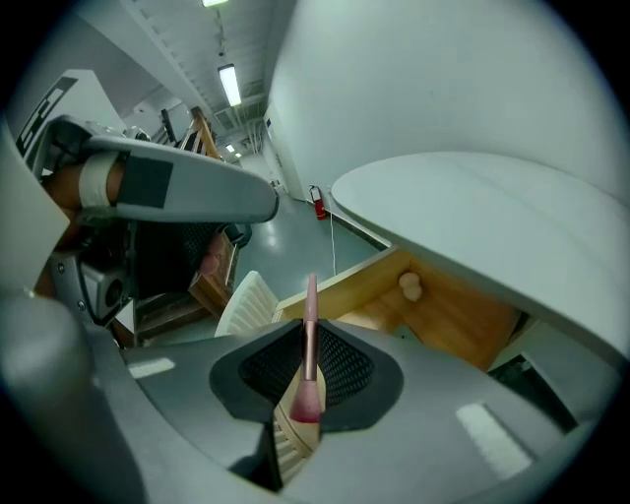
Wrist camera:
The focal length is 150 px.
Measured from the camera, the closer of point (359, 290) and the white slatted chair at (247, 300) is the white slatted chair at (247, 300).
